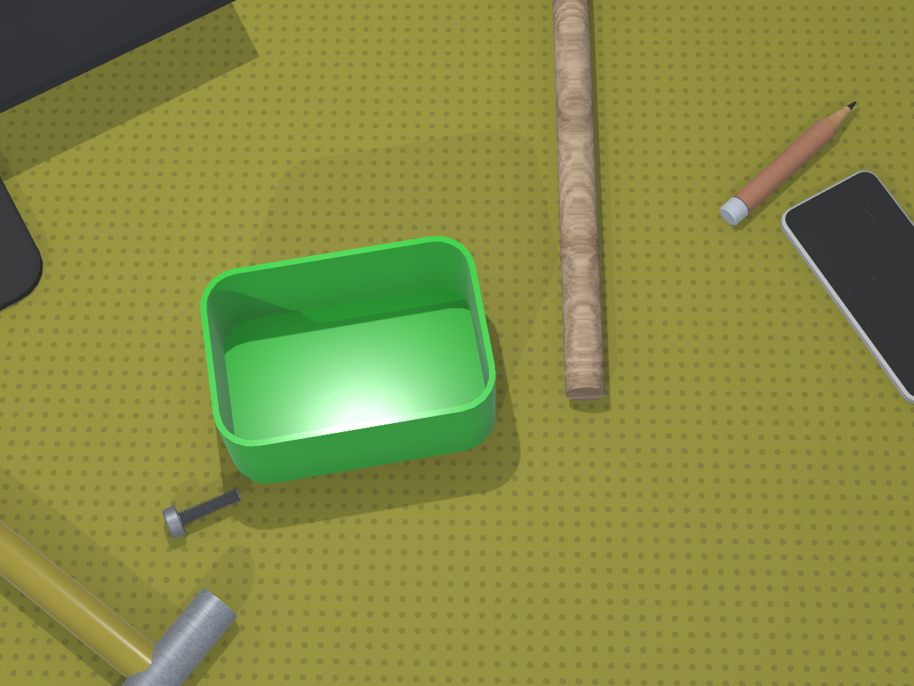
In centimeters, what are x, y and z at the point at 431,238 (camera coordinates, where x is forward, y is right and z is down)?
(98.6, -1.6, -6.3)

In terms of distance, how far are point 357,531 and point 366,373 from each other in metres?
0.103

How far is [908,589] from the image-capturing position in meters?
0.970

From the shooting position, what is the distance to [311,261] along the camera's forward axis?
0.982 m

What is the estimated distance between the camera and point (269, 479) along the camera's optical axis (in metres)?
0.997

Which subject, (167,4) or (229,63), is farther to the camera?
(229,63)

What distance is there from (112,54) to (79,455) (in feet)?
0.833

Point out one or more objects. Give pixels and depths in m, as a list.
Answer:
- bin [349, 359]: 1.031 m

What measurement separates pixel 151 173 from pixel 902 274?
0.500 meters

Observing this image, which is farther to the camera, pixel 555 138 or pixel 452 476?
pixel 555 138

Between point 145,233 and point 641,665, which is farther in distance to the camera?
point 145,233

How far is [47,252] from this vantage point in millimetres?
1068

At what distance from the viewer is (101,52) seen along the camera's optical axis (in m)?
1.015

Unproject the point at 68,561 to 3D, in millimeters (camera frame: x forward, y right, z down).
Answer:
(988, -238, 133)

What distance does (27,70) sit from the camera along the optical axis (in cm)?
99.2

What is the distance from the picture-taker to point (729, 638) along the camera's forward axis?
3.154ft

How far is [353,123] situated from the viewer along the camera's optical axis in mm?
1101

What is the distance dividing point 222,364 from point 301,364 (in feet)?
0.166
